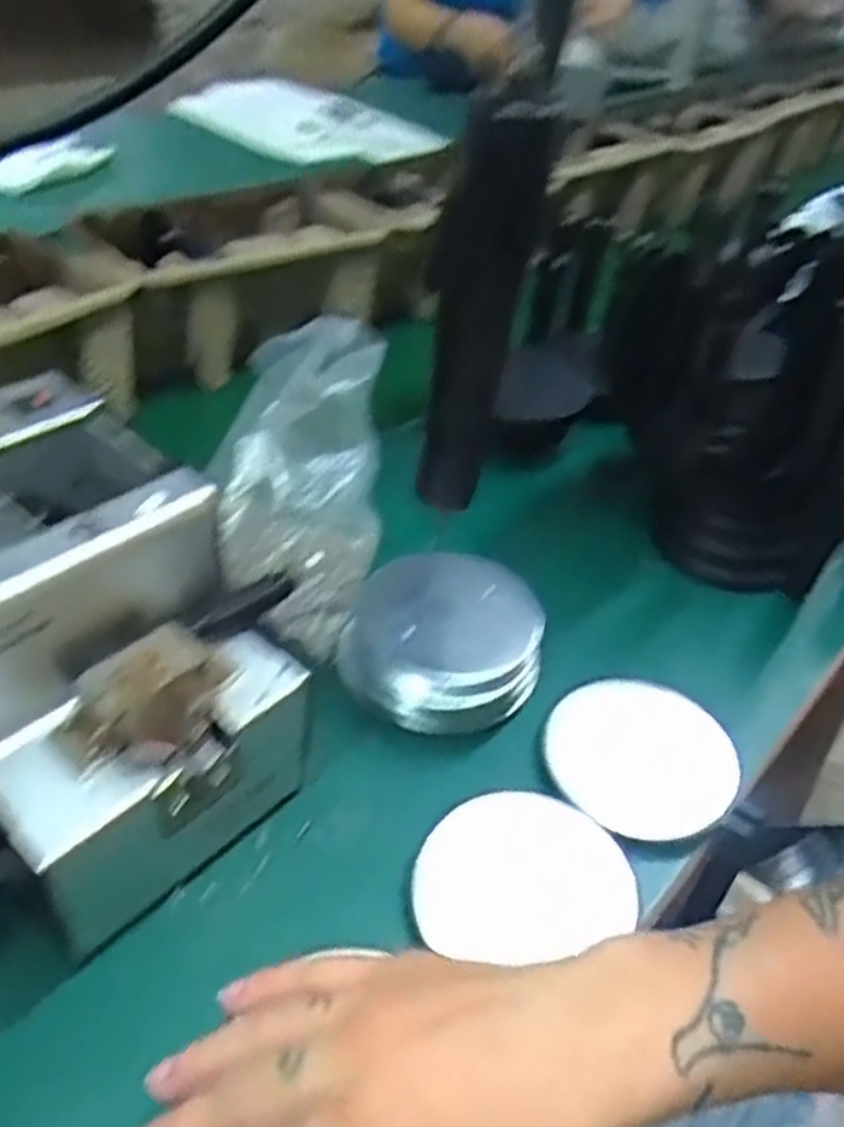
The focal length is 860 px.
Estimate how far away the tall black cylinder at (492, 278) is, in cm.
39.3
